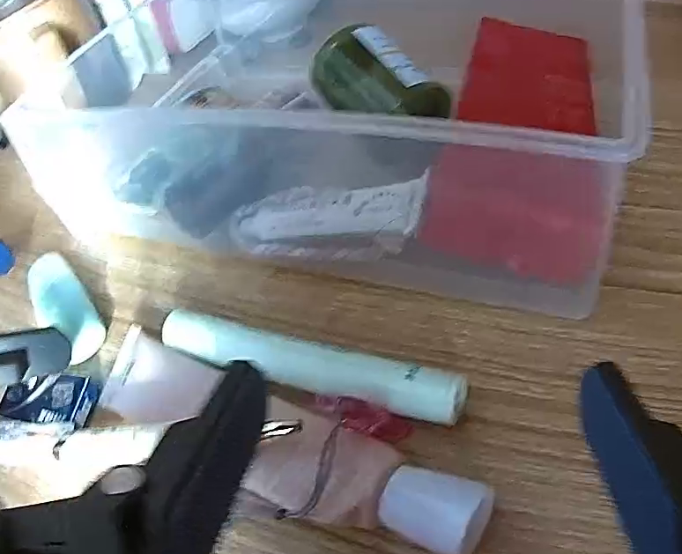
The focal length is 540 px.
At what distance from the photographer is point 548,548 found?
122 millimetres

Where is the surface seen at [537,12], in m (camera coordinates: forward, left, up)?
(0.230, -0.093, 0.128)

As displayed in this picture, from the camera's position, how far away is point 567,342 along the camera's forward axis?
16.1 centimetres

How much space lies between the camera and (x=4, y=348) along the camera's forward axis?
16.8 centimetres

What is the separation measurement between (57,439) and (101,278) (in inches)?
3.64

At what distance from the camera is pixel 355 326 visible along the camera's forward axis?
188mm

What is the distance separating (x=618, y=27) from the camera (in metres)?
0.215

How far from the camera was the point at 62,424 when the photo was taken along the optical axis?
0.176m

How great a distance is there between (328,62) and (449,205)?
10.8 cm

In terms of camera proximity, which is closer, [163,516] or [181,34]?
[163,516]

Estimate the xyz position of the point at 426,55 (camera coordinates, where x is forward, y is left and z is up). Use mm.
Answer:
(278, -44, 120)

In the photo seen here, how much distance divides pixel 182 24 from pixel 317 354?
236mm

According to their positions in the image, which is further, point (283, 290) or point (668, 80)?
point (668, 80)

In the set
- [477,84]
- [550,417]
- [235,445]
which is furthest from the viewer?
[477,84]

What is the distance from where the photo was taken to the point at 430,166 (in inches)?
5.41

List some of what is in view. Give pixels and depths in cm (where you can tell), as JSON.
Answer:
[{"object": "dark green bottle", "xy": [377, 73], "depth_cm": 20.4}, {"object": "light green tube", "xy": [306, 365], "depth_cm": 16.7}, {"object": "teal bottle", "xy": [64, 302], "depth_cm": 21.6}, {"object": "red packet", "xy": [527, 83], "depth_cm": 20.0}, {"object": "white cap", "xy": [438, 511], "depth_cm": 12.0}, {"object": "clear plastic bin", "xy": [633, 143]}]

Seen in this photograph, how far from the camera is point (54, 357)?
184 mm
